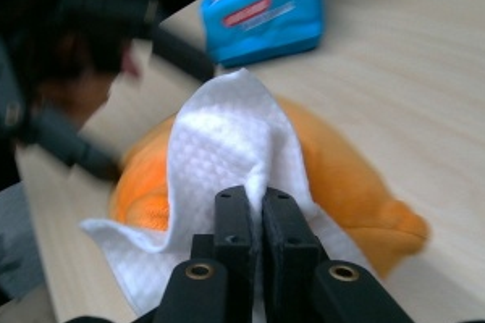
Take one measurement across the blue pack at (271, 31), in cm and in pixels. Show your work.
Actual size ~ 10.9 cm
Endpoints: (206, 31), (322, 31)
Size in the image = 322 - 206 = 116 px
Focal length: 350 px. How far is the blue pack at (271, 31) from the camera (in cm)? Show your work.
Depth = focal length * actual size / size in the image = 350 * 10.9 / 116 = 32.9 cm
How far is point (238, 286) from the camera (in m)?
0.075
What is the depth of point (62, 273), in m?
0.262
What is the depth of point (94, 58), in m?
0.192
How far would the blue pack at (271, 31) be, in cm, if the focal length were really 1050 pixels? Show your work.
Depth = focal length * actual size / size in the image = 1050 * 10.9 / 116 = 98.7 cm
